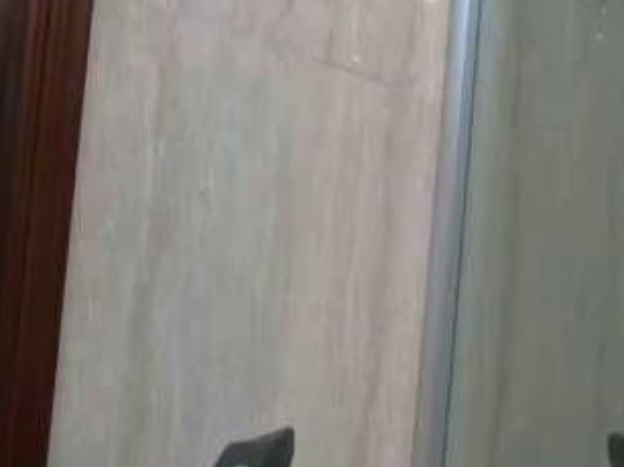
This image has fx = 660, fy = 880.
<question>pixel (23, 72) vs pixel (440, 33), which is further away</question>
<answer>pixel (440, 33)</answer>
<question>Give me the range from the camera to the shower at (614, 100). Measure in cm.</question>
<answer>76.5</answer>
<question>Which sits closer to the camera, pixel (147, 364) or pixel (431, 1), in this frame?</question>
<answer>pixel (147, 364)</answer>
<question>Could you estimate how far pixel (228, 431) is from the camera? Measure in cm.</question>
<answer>87.4</answer>
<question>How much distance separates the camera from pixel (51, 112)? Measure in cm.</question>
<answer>77.1</answer>
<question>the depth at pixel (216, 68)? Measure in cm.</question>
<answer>86.7</answer>
